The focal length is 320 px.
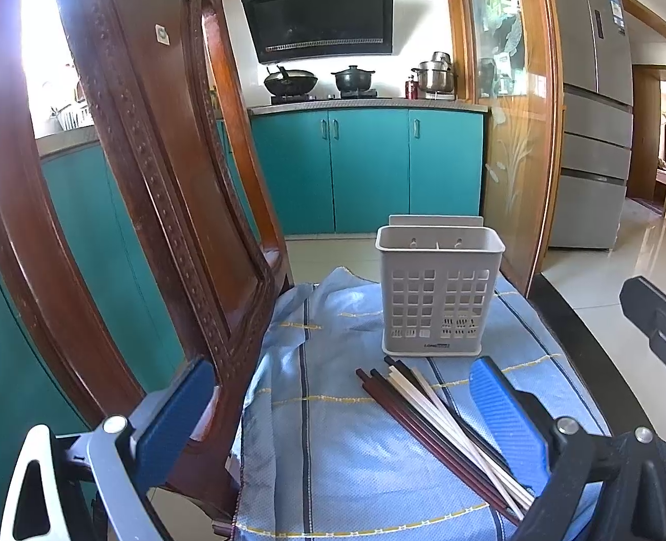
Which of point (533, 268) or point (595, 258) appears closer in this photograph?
point (533, 268)

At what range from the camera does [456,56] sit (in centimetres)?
159.1

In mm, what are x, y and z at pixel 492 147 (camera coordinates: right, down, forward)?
(826, -645, 1400)

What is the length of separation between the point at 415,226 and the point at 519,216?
42.82 inches

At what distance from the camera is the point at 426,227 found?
0.37 m

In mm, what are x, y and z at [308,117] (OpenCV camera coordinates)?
(-125, -776, 1468)

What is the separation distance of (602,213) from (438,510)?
2002 millimetres

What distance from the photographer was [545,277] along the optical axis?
1.30 meters

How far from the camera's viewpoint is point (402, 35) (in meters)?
1.60

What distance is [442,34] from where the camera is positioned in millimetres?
1562

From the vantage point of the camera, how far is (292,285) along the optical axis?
0.52 meters

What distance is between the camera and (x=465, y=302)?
33.7cm

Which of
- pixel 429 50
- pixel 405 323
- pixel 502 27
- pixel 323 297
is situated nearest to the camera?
pixel 405 323

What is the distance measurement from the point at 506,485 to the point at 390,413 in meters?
0.15

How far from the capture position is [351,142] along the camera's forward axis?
1.52 m

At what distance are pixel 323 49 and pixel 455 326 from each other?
1.93 m

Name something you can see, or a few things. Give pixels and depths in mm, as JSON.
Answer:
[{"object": "grey perforated utensil holder", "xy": [438, 290], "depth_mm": 335}, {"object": "blue cloth", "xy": [354, 480], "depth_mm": 242}]
